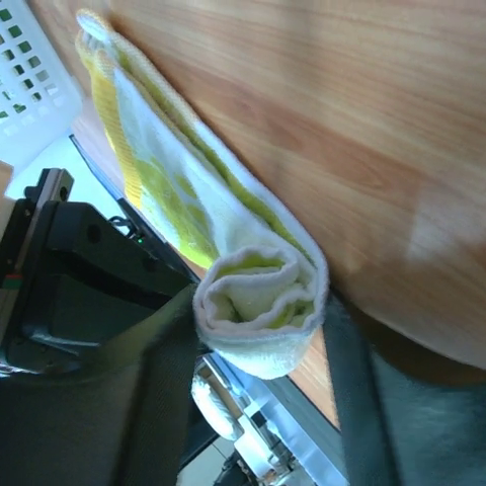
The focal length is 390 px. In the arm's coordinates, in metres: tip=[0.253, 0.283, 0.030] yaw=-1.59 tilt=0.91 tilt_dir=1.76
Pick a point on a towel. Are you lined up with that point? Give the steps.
Towel: at (261, 293)
Where the gripper would land, going straight down: (298, 267)
Offset right in the image: about 0.006 m (measured in the arm's xy plane; from this camera angle, the point appears left of the landing spot)
Offset up in the image: about 0.019 m (measured in the arm's xy plane; from this camera angle, the point appears below the landing spot)
Image right, in the arm's axes = (cos(yaw), sin(yaw)) = (cos(-1.59), sin(-1.59)) = (-0.019, -1.000)
Image up, in the arm's axes = (-sin(yaw), cos(yaw)) = (1.000, -0.019)
Move = offset right * image right + offset up * image up = 0.006 * (-0.019, -1.000) + 0.019 * (1.000, -0.019) = (0.019, -0.006) m
New position = tip + move = (0.253, 0.283) + (0.019, -0.006) = (0.272, 0.277) m
Distance to move = sqrt(0.019^2 + (-0.006)^2) = 0.01992 m
Lined up (within 0.02 m)? 0.01992 < 0.02, so yes
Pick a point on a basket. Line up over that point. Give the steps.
Basket: at (0, 53)
Where the gripper would land, going straight down: (298, 267)
Offset right in the image: about -0.260 m
Offset up in the image: about -0.021 m (measured in the arm's xy plane; from this camera angle, the point appears above the landing spot)
Image right, in the arm's axes = (cos(yaw), sin(yaw)) = (cos(-1.59), sin(-1.59)) = (-0.019, -1.000)
Image up, in the arm's axes = (-sin(yaw), cos(yaw)) = (1.000, -0.019)
Move = offset right * image right + offset up * image up = -0.260 * (-0.019, -1.000) + (-0.021) * (1.000, -0.019) = (-0.016, 0.260) m
New position = tip + move = (0.253, 0.283) + (-0.016, 0.260) = (0.237, 0.543) m
Distance to move = sqrt((-0.016)^2 + 0.260^2) = 0.260 m
Lined up before the move (within 0.02 m)? 0.260 >= 0.02, so no
